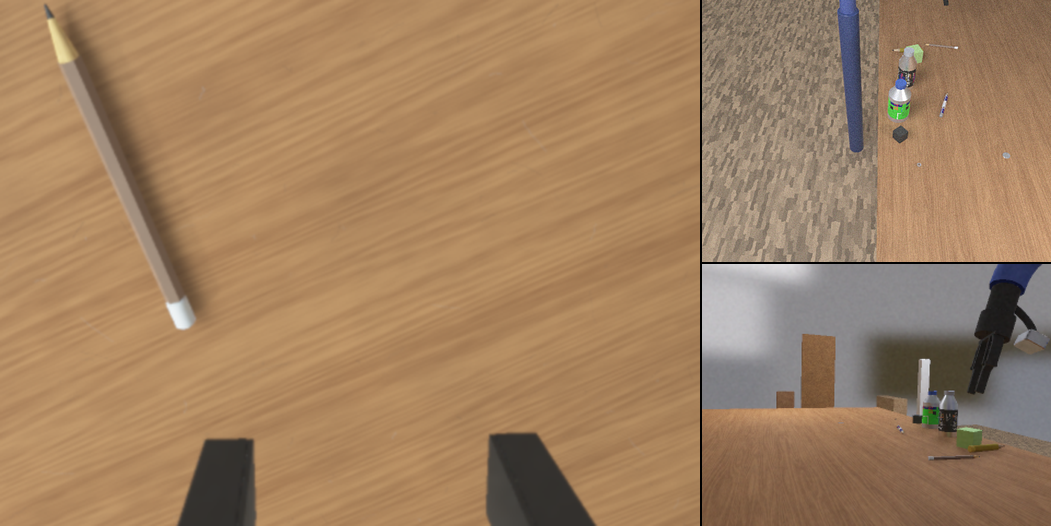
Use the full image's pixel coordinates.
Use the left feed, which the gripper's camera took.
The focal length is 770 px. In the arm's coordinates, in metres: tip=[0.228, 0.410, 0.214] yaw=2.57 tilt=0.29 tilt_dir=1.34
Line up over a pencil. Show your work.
Pencil: at (119, 172)
Where the gripper would land: (293, 126)
Offset right in the image: about -0.057 m
Offset up in the image: about -0.011 m
Image right, in the arm's axes = (cos(yaw), sin(yaw)) = (cos(2.57), sin(2.57)) = (-0.841, 0.541)
Image up, in the arm's axes = (-sin(yaw), cos(yaw)) = (-0.541, -0.841)
Move = offset right * image right + offset up * image up = -0.057 * (-0.841, 0.541) + (-0.011) * (-0.541, -0.841) = (0.054, -0.022) m
Target = tip + move = (0.228, 0.410) + (0.054, -0.022) = (0.282, 0.388) m
Length of the move = sqrt(0.054^2 + (-0.022)^2) = 0.058 m
Lined up before the move (within 0.02 m)? 0.058 >= 0.02, so no
